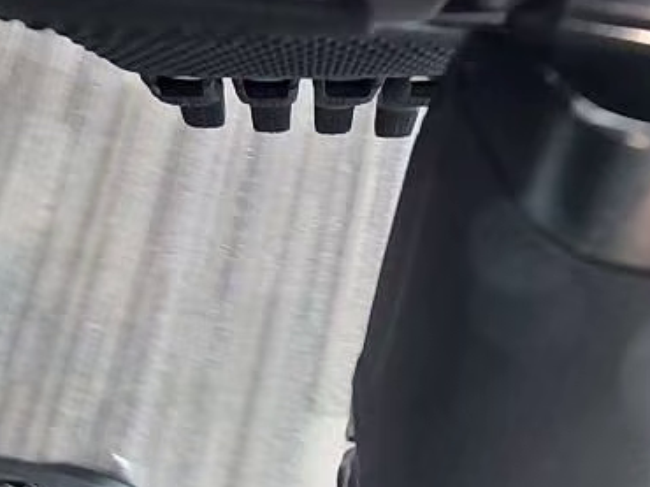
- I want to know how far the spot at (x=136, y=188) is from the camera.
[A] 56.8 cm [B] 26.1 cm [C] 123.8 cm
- A
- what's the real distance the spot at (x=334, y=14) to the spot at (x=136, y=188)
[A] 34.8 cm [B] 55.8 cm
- B
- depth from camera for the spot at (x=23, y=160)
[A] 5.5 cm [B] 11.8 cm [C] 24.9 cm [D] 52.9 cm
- D
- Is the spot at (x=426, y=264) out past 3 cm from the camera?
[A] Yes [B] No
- A
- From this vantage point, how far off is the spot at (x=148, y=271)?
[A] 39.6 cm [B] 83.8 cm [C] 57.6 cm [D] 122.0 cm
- C
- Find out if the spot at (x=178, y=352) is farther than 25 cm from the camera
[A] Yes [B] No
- A
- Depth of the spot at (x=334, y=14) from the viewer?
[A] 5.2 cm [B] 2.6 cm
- A
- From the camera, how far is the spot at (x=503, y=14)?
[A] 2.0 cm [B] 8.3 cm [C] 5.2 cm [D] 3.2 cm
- C
